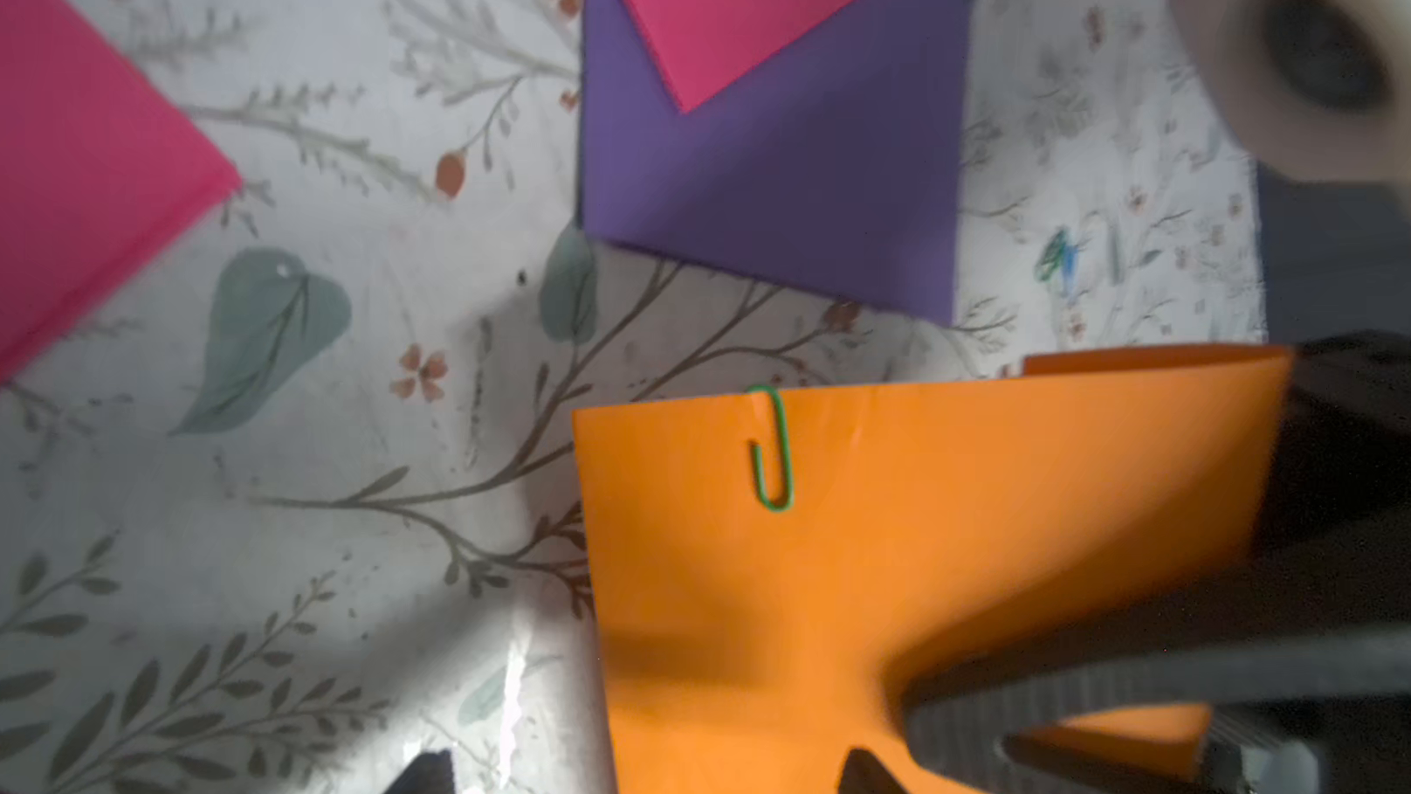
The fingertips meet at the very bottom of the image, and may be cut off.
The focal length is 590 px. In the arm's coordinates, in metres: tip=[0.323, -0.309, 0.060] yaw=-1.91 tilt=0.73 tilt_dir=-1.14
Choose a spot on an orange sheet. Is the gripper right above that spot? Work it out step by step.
Orange sheet: pixel (847, 605)
Spot straight below the gripper: (537, 690)
Gap right in the image ≈ 0.034 m
Gap up in the image ≈ 0.025 m
Image right, in the arm's axes = (cos(yaw), sin(yaw)) = (cos(-1.91), sin(-1.91)) = (-0.333, -0.943)
Image up, in the arm's axes = (-sin(yaw), cos(yaw)) = (0.943, -0.333)
Move = gap right × image right + gap up × image up = 0.034 × (-0.333, -0.943) + 0.025 × (0.943, -0.333) = (0.012, -0.040) m
New position = tip + move = (0.323, -0.309) + (0.012, -0.040) = (0.335, -0.349) m
Length of the move = √(0.012² + (-0.040)²) = 0.042 m
Lined up (within 0.02 m)? 0.042 ≥ 0.02, so no
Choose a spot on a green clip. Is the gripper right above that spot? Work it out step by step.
Green clip: pixel (773, 449)
Spot straight below the gripper: (537, 690)
Gap right in the image ≈ 0.017 m
Gap up in the image ≈ 0.050 m
Image right, in the arm's axes = (cos(yaw), sin(yaw)) = (cos(-1.91), sin(-1.91)) = (-0.333, -0.943)
Image up, in the arm's axes = (-sin(yaw), cos(yaw)) = (0.943, -0.333)
Move = gap right × image right + gap up × image up = 0.017 × (-0.333, -0.943) + 0.050 × (0.943, -0.333) = (0.041, -0.033) m
New position = tip + move = (0.323, -0.309) + (0.041, -0.033) = (0.364, -0.342) m
Length of the move = √(0.041² + (-0.033)²) = 0.053 m
Lined up (within 0.02 m)? 0.053 ≥ 0.02, so no
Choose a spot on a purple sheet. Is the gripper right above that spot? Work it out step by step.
Purple sheet: pixel (781, 187)
Spot straight below the gripper: (537, 690)
Gap right in the image ≈ 0.069 m
Gap up in the image ≈ 0.119 m
Image right, in the arm's axes = (cos(yaw), sin(yaw)) = (cos(-1.91), sin(-1.91)) = (-0.333, -0.943)
Image up, in the arm's axes = (-sin(yaw), cos(yaw)) = (0.943, -0.333)
Move = gap right × image right + gap up × image up = 0.069 × (-0.333, -0.943) + 0.119 × (0.943, -0.333) = (0.089, -0.105) m
New position = tip + move = (0.323, -0.309) + (0.089, -0.105) = (0.412, -0.414) m
Length of the move = √(0.089² + (-0.105)²) = 0.138 m
Lined up (within 0.02 m)? 0.138 ≥ 0.02, so no
